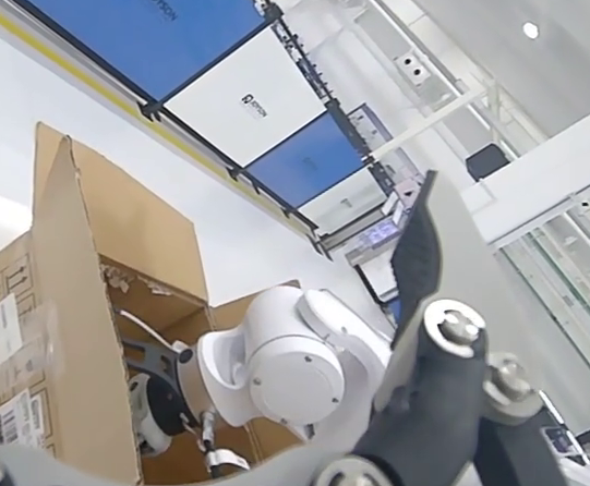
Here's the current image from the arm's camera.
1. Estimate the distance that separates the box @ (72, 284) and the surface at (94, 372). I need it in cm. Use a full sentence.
The vector from the box @ (72, 284) to the surface at (94, 372) has a length of 6.0 centimetres.
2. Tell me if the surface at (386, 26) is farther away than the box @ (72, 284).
Yep.
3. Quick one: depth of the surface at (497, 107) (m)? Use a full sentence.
Seen from the camera, the surface at (497, 107) lies at a depth of 6.405 metres.
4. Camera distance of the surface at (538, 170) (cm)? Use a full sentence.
Measured from the camera, the surface at (538, 170) is 570.6 centimetres away.
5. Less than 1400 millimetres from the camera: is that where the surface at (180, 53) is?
Nope.
